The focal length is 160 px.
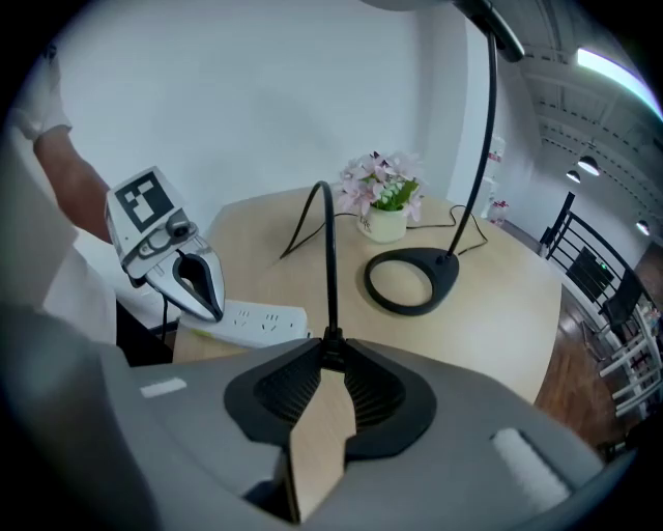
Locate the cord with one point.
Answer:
(332, 271)

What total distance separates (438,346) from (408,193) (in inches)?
10.49

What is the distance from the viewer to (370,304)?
24.0 centimetres

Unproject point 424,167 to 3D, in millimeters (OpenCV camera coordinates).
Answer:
(636, -669, 900)

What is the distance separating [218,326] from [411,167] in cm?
40.6

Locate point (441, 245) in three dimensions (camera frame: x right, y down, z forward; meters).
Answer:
(0.283, -0.047, 0.358)

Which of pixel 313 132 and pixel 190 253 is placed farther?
pixel 313 132

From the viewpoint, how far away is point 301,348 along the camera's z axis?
0.284 feet

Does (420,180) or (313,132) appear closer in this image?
(420,180)

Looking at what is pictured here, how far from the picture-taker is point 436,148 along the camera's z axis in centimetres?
76.4

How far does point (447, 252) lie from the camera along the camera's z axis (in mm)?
299

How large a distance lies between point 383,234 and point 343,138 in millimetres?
636

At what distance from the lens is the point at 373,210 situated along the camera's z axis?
0.323m

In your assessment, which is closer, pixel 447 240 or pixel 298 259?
pixel 298 259

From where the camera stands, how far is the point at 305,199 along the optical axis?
23.61 inches

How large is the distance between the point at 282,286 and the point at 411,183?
309 mm

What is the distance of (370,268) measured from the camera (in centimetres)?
28.7

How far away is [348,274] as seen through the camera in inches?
11.42
